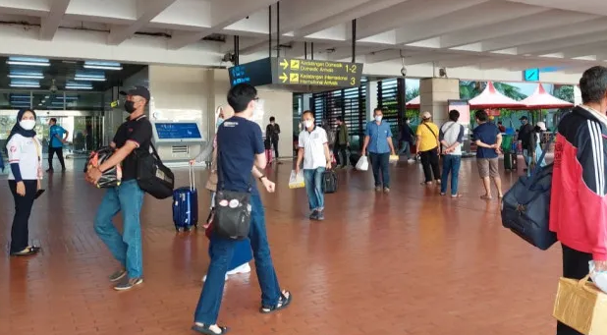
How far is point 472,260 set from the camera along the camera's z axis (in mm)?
5319

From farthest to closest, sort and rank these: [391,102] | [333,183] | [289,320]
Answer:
[391,102]
[333,183]
[289,320]

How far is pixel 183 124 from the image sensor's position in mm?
18193

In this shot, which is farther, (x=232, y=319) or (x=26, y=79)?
(x=26, y=79)

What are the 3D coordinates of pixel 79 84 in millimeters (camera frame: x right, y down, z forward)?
(-10881, -4003, 25945)

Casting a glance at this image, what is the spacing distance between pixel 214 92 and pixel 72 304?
14723mm

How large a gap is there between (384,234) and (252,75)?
7517 mm

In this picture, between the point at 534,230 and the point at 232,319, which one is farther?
the point at 232,319

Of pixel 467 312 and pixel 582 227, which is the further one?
pixel 467 312

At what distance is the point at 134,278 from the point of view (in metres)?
4.55

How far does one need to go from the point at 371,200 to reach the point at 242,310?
6.05 meters

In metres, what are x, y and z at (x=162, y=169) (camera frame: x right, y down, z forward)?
(-1.20, 0.02, 4.57)

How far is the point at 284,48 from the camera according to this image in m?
17.3

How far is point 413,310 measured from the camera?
3906 mm

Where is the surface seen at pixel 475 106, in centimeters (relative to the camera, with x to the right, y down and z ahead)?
(737, -261, 2279)

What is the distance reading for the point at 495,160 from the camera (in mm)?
9358

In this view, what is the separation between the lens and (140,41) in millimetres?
16200

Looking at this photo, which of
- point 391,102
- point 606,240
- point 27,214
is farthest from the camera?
point 391,102

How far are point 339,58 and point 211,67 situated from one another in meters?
4.61

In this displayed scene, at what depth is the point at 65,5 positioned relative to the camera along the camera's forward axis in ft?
33.5

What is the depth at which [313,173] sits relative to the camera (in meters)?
7.62

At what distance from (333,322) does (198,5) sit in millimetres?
10294

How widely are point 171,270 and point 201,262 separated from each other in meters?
0.38
